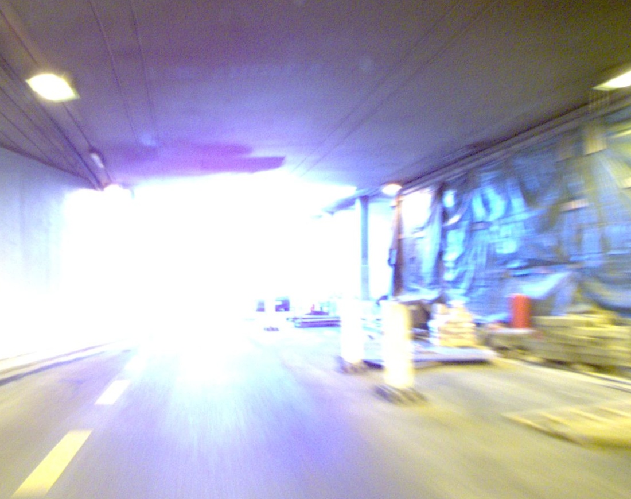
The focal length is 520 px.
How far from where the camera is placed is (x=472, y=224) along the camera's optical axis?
45.8ft

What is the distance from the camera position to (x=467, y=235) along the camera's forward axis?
14131mm

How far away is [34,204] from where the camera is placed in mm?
10739

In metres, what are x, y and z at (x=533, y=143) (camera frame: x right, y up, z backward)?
(4.13, 2.07, -11.87)

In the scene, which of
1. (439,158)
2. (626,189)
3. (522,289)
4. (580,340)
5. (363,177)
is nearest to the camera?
(580,340)

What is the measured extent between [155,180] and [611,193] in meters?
9.65

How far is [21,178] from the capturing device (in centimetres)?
1027

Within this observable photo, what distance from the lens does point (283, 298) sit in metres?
26.3

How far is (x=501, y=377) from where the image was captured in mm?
9262

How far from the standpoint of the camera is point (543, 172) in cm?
1168

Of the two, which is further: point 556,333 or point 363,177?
point 363,177

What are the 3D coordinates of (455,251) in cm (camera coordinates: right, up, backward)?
(337, -10, -1466)

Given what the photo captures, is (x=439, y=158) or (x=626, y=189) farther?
(x=439, y=158)

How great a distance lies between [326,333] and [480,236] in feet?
17.7

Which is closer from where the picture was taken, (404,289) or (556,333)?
(556,333)

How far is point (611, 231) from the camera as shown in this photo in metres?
9.99

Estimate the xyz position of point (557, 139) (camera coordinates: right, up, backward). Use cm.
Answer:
(435, 201, -1131)

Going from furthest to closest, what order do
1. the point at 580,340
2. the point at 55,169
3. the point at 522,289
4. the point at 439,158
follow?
1. the point at 439,158
2. the point at 522,289
3. the point at 55,169
4. the point at 580,340

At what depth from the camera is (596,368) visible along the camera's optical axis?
8796 mm

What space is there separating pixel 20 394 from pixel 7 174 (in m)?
4.77

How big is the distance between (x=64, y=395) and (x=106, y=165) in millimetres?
5688

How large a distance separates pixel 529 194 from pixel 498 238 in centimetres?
138

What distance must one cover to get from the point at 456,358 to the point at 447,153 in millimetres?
4874
